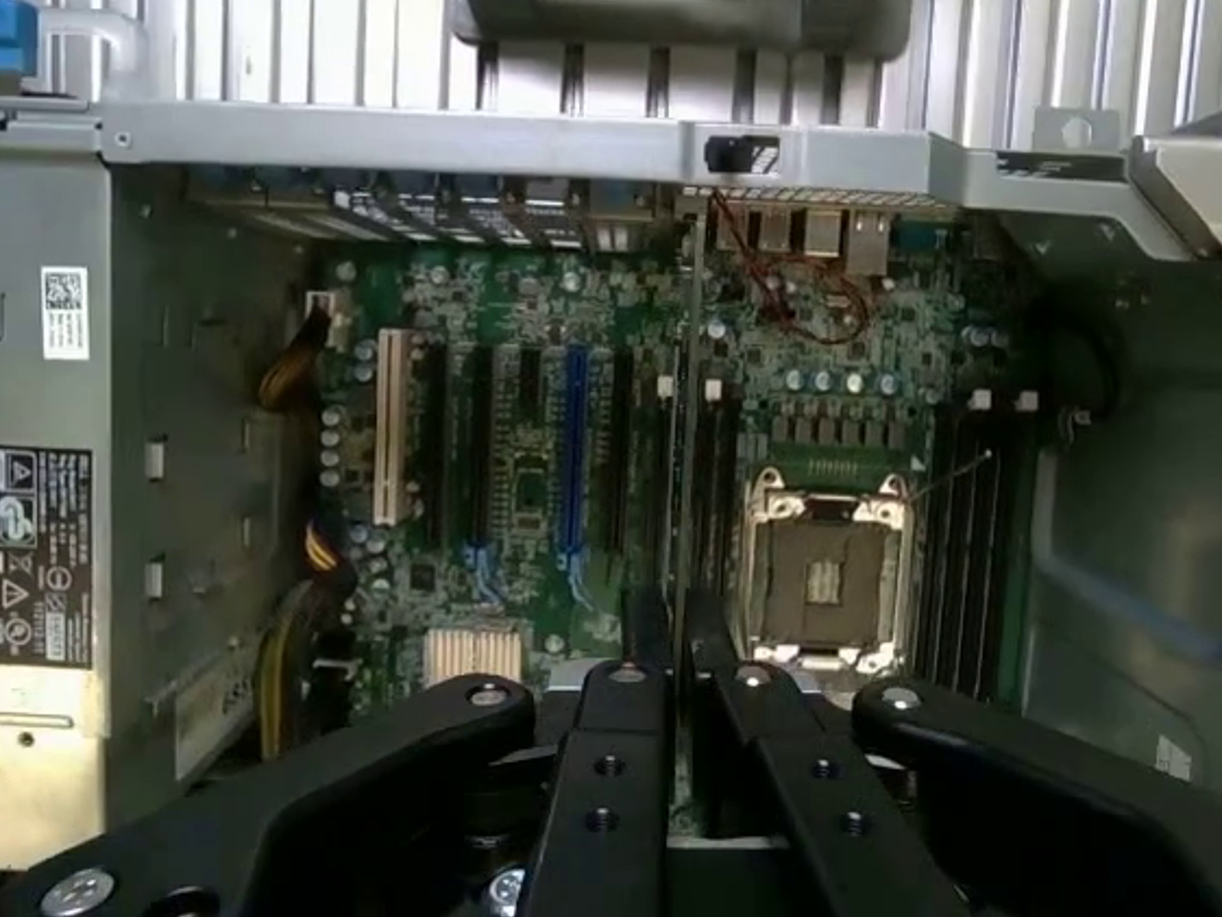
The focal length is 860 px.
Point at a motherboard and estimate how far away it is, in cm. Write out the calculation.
Location: (563, 428)
Endpoints: (321, 476), (934, 433)
Size in the image = sqrt((934 - 321)^2 + (476 - 433)^2) = 615 px
Actual size: about 27.5 cm
Distance from the camera = focal length * actual size / size in the image = 860 * 27.5 / 615 = 38.5 cm
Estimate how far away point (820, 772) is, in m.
0.091
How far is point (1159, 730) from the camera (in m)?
0.289
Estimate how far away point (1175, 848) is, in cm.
7.8
